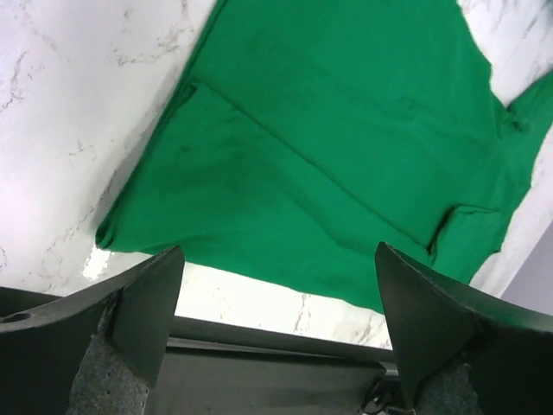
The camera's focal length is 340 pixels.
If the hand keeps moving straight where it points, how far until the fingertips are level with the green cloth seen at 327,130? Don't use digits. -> Fifteen centimetres
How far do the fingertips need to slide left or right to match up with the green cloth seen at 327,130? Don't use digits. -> Four centimetres to the right
